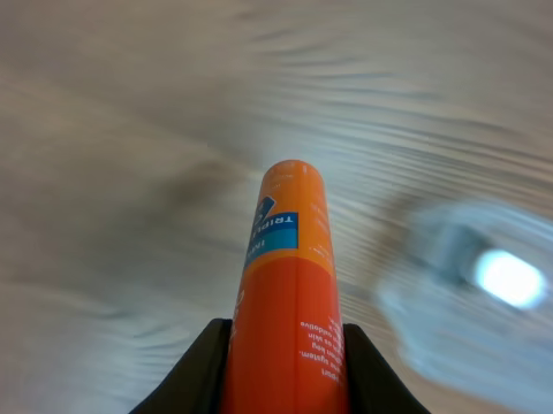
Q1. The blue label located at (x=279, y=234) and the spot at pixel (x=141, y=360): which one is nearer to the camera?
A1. The blue label located at (x=279, y=234).

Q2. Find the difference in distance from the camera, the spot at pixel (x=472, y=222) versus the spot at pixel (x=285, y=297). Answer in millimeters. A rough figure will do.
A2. 266 mm.

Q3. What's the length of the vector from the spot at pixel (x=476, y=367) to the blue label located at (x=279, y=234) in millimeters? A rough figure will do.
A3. 366 mm.

